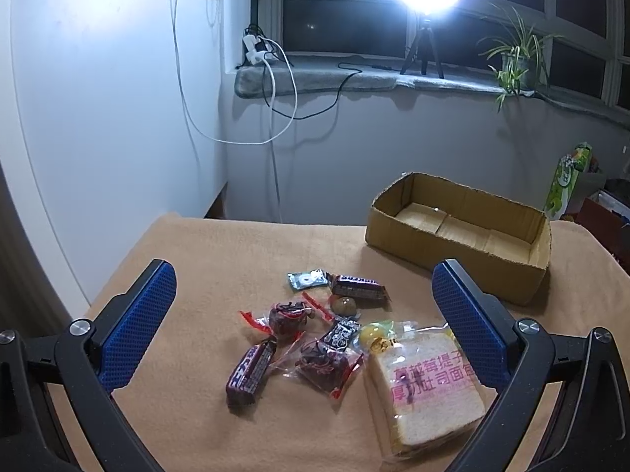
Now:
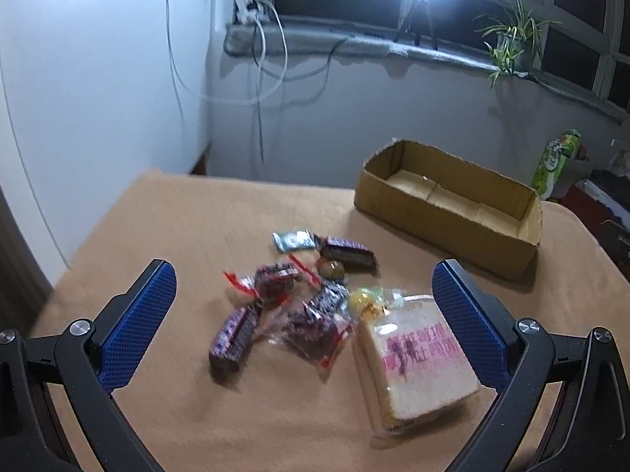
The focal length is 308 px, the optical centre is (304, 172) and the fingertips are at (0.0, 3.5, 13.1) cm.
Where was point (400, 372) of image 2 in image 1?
[408, 401]
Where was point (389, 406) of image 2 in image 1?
[397, 433]
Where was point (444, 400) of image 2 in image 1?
[451, 426]
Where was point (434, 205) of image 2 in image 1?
[443, 238]
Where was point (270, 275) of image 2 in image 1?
[284, 313]
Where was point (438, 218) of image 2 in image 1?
[448, 249]
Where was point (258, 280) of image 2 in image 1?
[273, 318]
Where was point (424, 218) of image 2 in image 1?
[435, 250]
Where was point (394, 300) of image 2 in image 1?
[404, 333]
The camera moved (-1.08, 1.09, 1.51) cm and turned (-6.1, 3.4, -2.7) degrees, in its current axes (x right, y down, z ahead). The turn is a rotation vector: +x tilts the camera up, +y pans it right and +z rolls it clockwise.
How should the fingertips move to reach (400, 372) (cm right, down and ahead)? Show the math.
Same point in image 1: (408, 401)
Lens distortion: too large to triangulate
Depth ≈ 19.0 cm
Right of the camera ≈ 7.3 cm
Down from the camera ≈ 15.3 cm
From the fingertips = (right, down, depth) - fingertips = (7.3, 15.3, 19.0) - (0.0, 3.5, 13.1) = (7.3, 11.8, 5.9) cm
Between the fingers? no
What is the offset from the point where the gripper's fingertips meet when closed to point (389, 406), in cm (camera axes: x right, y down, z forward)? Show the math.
Same point in image 1: (397, 433)
Lens distortion: too large to triangulate
Depth ≈ 16.9 cm
Right of the camera ≈ 6.2 cm
Down from the camera ≈ 17.0 cm
From the fingertips = (right, down, depth) - fingertips = (6.2, 17.0, 16.9) - (0.0, 3.5, 13.1) = (6.2, 13.5, 3.8) cm
Between the fingers? no
